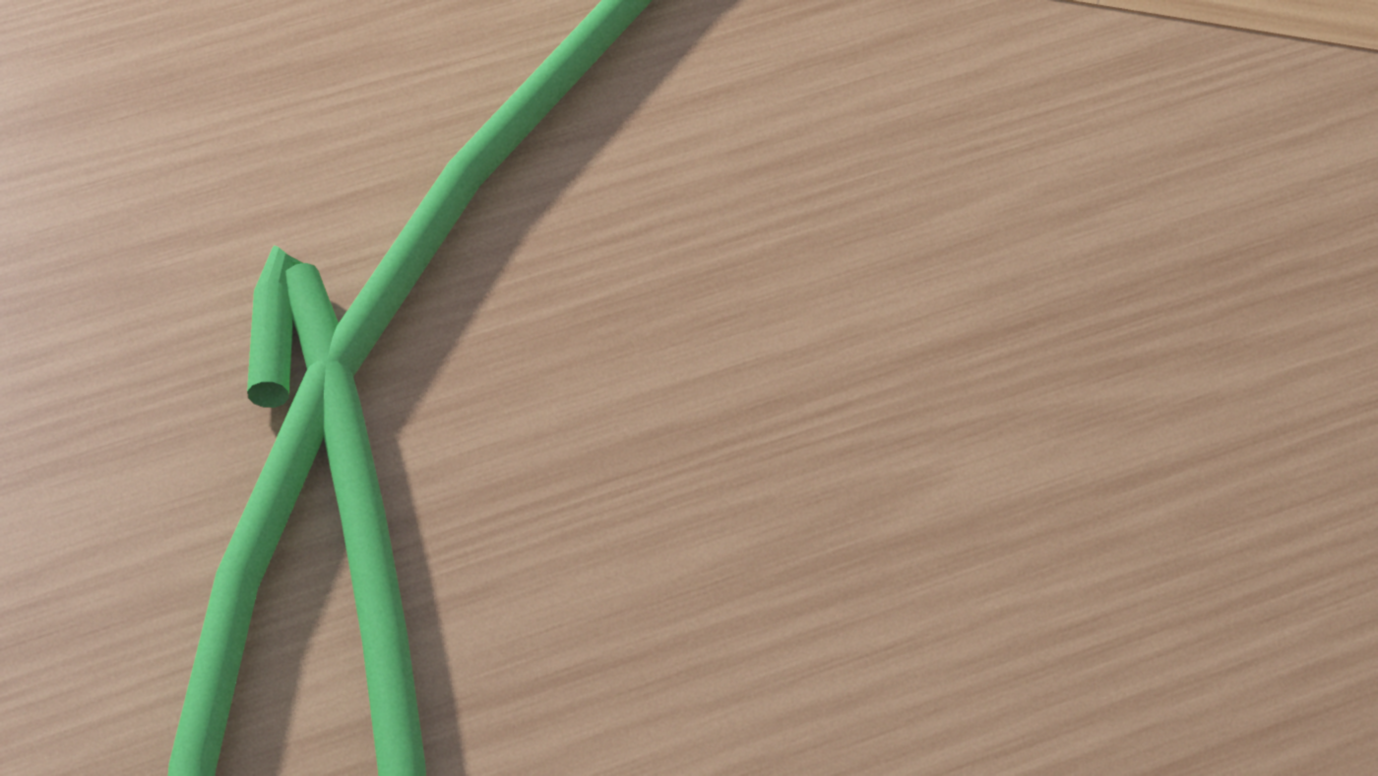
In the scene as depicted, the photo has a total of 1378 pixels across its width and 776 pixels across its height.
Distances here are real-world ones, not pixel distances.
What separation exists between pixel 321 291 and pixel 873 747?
104 millimetres

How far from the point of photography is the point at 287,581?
309mm

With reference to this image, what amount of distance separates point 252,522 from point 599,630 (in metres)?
0.047

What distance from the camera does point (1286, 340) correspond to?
32.8 centimetres

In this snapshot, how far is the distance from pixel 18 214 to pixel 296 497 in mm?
74

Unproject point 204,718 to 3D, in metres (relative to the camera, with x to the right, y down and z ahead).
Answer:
(-0.059, 0.040, 0.289)

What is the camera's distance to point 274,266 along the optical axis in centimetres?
33.7

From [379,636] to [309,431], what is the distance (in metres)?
0.036

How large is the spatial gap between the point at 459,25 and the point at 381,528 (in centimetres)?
10.2

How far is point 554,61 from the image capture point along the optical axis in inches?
14.21

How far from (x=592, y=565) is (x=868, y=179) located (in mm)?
79

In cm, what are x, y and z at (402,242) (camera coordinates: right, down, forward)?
(-4.1, -2.1, 33.9)

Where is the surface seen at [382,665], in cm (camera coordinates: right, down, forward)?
(-3.8, 3.4, 29.3)

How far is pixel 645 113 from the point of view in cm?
36.2

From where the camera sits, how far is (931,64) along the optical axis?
36.6cm

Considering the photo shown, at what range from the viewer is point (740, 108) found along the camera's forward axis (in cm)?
36.2

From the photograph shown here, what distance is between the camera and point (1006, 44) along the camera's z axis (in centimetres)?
36.8

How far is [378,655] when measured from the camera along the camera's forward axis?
11.58 inches
